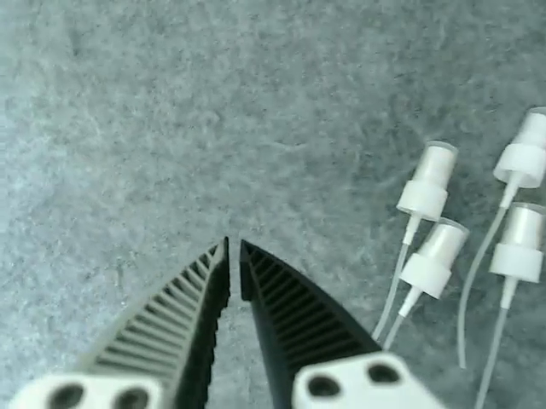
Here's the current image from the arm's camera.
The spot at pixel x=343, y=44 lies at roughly 22 cm from the camera.
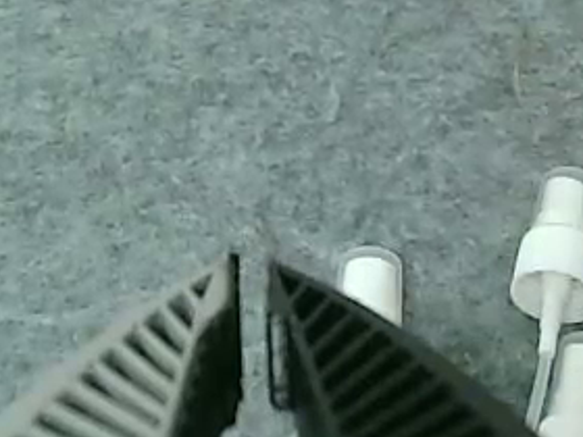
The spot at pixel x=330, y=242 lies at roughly 24 cm from the camera.
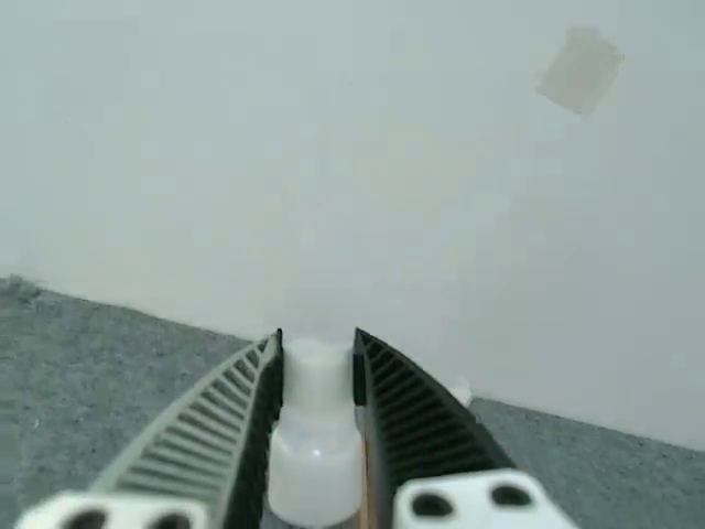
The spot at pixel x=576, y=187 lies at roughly 46 cm from the camera.
